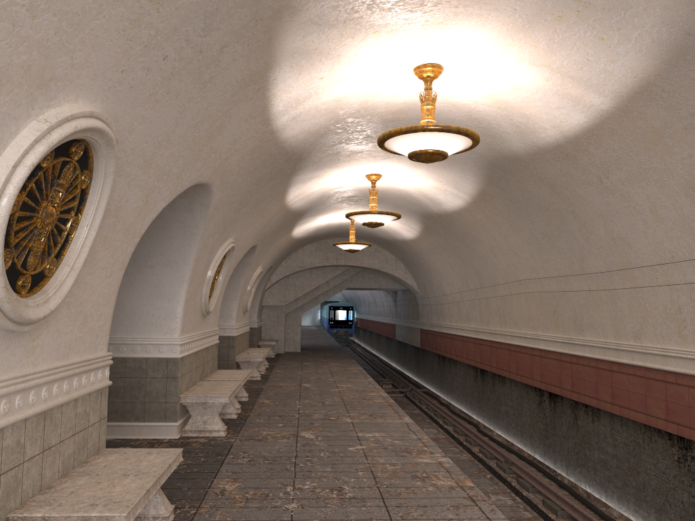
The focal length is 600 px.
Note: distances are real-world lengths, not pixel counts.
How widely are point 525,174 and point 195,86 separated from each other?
17.3 ft

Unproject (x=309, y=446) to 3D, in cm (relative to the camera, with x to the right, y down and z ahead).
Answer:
(-44, 217, 700)

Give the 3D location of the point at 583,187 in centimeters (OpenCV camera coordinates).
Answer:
(284, -88, 724)

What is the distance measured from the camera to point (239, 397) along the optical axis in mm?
10354

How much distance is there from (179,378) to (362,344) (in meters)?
35.9

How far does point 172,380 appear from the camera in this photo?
738 centimetres

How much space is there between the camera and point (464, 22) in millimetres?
5048

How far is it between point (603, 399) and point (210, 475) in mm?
5359

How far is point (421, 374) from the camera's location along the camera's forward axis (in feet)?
69.7

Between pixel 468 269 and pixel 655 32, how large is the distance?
9.46 metres

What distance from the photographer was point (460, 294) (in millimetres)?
15248

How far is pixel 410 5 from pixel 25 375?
147 inches

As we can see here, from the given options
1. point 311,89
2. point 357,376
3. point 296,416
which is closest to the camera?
point 311,89

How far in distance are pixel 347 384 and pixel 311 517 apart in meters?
8.19

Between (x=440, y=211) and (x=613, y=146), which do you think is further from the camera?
(x=440, y=211)

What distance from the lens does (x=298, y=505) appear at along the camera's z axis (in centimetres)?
490

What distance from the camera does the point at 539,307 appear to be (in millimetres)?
10270

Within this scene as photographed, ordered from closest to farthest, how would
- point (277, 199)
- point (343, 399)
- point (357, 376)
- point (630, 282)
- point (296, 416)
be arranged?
1. point (630, 282)
2. point (296, 416)
3. point (277, 199)
4. point (343, 399)
5. point (357, 376)

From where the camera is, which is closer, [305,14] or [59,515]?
[59,515]

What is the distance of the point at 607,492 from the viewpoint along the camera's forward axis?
26.9 feet

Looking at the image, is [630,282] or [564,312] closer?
[630,282]

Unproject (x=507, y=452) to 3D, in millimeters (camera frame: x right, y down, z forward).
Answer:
(2981, 3589, 11225)

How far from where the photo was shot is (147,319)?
24.3 ft
